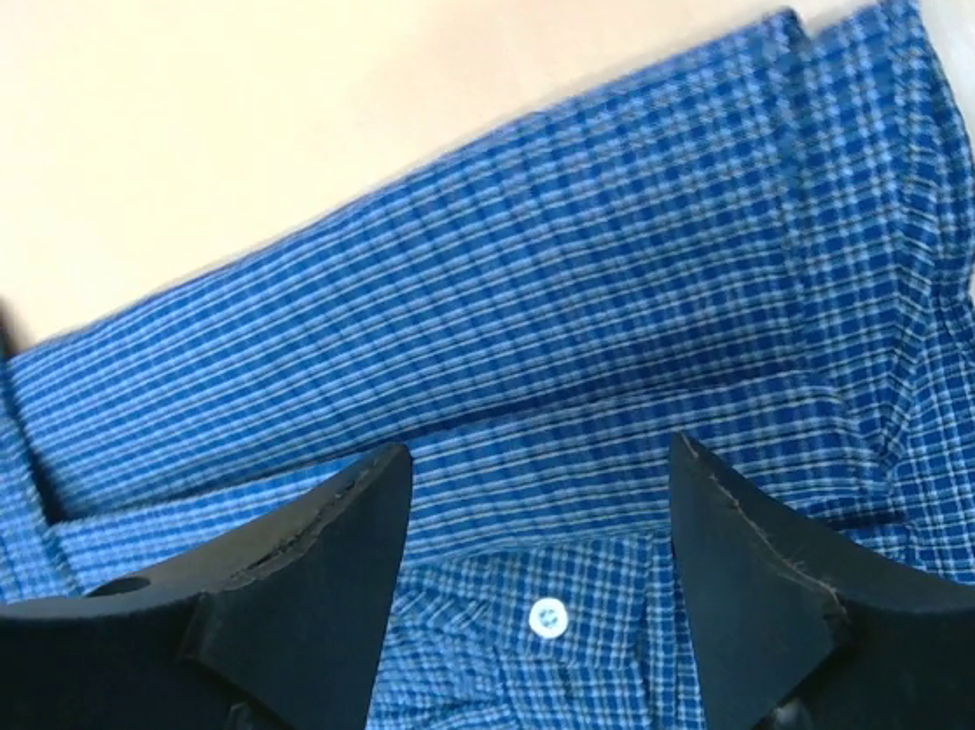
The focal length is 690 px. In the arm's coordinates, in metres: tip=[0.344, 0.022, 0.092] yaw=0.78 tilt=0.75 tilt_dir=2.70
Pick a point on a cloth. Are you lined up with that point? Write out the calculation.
Cloth: pixel (577, 292)
Where the gripper would land if it went straight down: (596, 405)
Error right in the picture ≈ -0.006 m
Error up in the picture ≈ 0.031 m
Picture right, in the arm's axes = (cos(yaw), sin(yaw)) = (cos(0.78), sin(0.78)) = (0.711, 0.703)
Picture up, in the arm's axes = (-sin(yaw), cos(yaw)) = (-0.703, 0.711)
Move = error right × picture right + error up × picture up = -0.006 × (0.711, 0.703) + 0.031 × (-0.703, 0.711) = (-0.026, 0.018) m
Target = tip + move = (0.344, 0.022) + (-0.026, 0.018) = (0.318, 0.040) m
Distance to move = √((-0.026)² + 0.018²) = 0.032 m
Lined up (within 0.02 m)? 0.032 ≥ 0.02, so no
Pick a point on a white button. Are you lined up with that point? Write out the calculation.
White button: pixel (549, 615)
Where the gripper would land if it went straight down: (596, 405)
Error right in the picture ≈ -0.017 m
Error up in the picture ≈ -0.072 m
Picture right, in the arm's axes = (cos(yaw), sin(yaw)) = (cos(0.78), sin(0.78)) = (0.711, 0.703)
Picture up, in the arm's axes = (-sin(yaw), cos(yaw)) = (-0.703, 0.711)
Move = error right × picture right + error up × picture up = -0.017 × (0.711, 0.703) + (-0.072) × (-0.703, 0.711) = (0.039, -0.063) m
Target = tip + move = (0.344, 0.022) + (0.039, -0.063) = (0.383, -0.041) m
Distance to move = √(0.039² + (-0.063)²) = 0.074 m
Lined up (within 0.02 m)? 0.074 ≥ 0.02, so no
